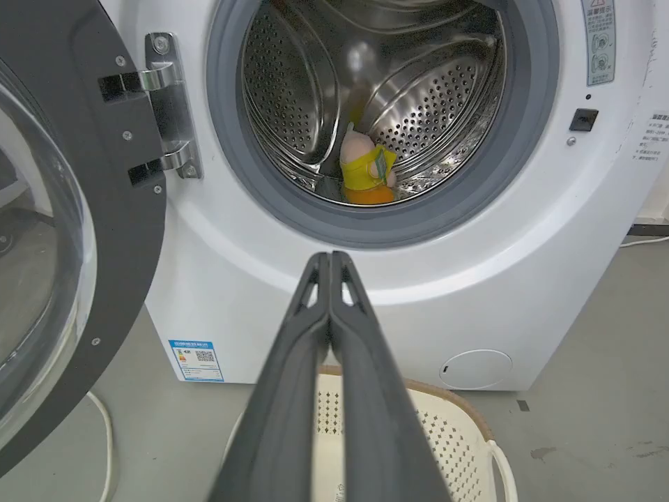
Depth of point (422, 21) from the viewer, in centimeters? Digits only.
57.6
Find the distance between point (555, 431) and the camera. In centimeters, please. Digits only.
56.3
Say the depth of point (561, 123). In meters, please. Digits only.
0.336
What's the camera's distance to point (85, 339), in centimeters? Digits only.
30.8
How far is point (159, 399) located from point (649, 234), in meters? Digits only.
1.380
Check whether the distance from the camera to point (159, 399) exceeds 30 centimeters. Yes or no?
Yes
